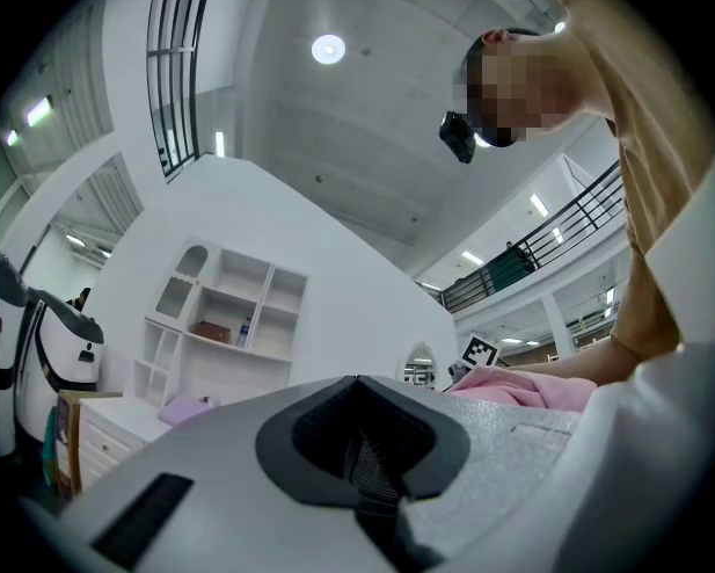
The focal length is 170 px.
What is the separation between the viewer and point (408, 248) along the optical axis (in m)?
6.72

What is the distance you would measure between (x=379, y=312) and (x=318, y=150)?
4.59 metres

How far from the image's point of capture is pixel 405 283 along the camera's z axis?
7.288 feet

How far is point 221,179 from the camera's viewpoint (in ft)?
5.85

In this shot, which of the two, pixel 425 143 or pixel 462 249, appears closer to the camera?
pixel 425 143

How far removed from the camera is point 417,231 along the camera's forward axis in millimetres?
5960

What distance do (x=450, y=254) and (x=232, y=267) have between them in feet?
21.35

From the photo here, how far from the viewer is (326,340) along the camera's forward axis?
145.6 centimetres

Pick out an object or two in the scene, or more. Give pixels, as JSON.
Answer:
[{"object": "garment", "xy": [526, 387]}]

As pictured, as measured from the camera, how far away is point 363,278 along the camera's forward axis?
1957 mm

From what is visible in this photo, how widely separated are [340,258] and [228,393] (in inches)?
63.96

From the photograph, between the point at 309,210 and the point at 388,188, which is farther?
the point at 388,188

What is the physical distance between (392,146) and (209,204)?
4.31 m

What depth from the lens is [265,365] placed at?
1.13 m

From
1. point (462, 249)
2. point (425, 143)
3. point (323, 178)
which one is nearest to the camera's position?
point (425, 143)

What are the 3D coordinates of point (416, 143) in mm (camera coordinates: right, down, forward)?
(1498, -3636, 3576)

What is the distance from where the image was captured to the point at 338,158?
408.0 cm

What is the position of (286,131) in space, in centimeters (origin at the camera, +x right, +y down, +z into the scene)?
(-182.1, -399.2, 344.3)
